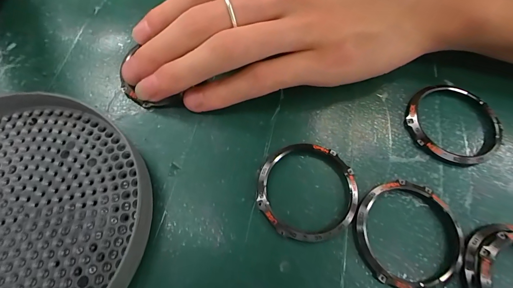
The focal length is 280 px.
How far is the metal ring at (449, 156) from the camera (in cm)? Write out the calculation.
Edges: (404, 125), (501, 125)
Real size ≈ 5.1 cm
Size in pixels = 501 - 404 = 97 px
Distance from the camera = focal length * real size / size in pixels = 280 * 5.1 / 97 = 14.7 cm
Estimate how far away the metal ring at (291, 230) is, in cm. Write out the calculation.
Edges: (256, 197), (358, 196)
Real size ≈ 4.8 cm
Size in pixels = sqrt((358 - 256)^2 + (197 - 196)^2) = 102 px
Distance from the camera = focal length * real size / size in pixels = 280 * 4.8 / 102 = 13.2 cm
